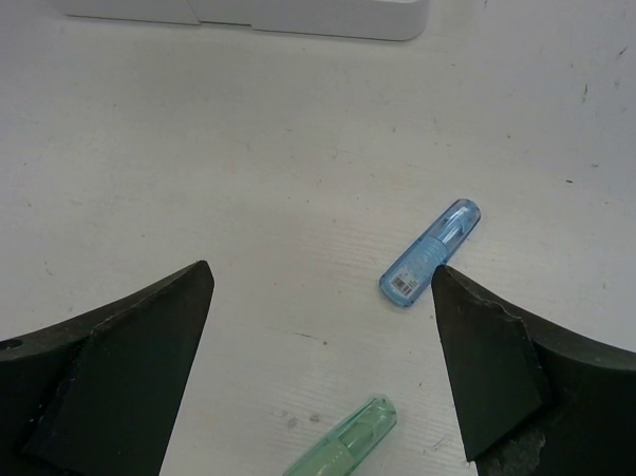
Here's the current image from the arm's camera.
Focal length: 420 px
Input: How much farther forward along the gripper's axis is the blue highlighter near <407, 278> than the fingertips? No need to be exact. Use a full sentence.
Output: Ignoring sideways offset, the blue highlighter near <407, 278> is ahead of the fingertips along the gripper's axis by 6 centimetres.
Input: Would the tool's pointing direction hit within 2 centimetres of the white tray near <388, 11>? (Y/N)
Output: N
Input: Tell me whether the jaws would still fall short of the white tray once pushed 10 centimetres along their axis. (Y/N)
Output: Y
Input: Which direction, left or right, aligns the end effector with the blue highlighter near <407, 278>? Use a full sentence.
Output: The side of the gripper that the blue highlighter near <407, 278> is on is the right.
